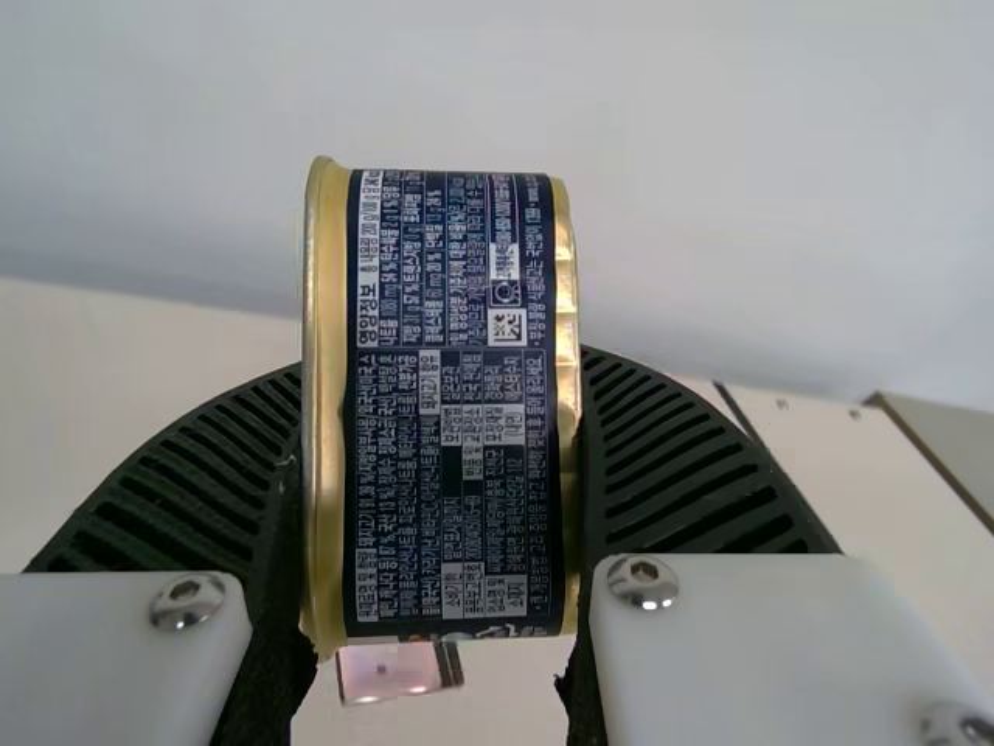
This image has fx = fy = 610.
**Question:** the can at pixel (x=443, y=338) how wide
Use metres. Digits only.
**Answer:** 0.046

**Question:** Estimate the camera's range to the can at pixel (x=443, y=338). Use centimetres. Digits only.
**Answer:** 10.3

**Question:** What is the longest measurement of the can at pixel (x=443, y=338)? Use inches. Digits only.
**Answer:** 3.1

